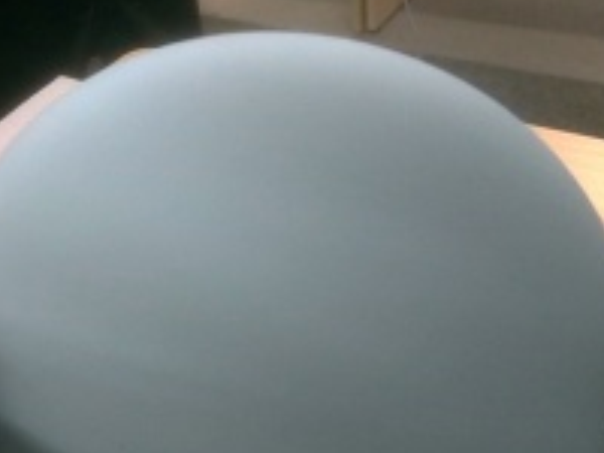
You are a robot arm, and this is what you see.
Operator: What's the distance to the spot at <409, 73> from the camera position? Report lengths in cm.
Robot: Depth: 7.6 centimetres.
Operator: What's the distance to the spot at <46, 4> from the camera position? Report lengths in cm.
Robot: Depth: 134.6 centimetres.
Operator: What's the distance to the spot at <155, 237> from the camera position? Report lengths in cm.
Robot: Depth: 6.7 centimetres.
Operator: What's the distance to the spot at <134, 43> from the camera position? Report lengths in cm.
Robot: Depth: 150.9 centimetres.
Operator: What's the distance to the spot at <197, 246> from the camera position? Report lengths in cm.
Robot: Depth: 6.7 centimetres.
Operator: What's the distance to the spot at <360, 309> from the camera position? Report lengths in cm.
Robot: Depth: 6.8 centimetres.
